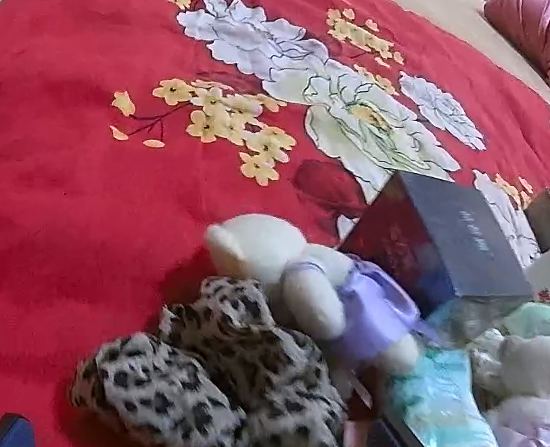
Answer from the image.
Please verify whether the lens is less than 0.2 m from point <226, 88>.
No.

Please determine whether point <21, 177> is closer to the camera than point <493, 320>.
Yes.

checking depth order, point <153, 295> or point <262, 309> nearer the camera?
point <262, 309>

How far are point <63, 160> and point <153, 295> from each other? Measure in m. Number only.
0.084

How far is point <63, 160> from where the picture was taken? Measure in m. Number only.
0.185

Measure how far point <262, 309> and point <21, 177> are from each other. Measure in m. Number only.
0.127

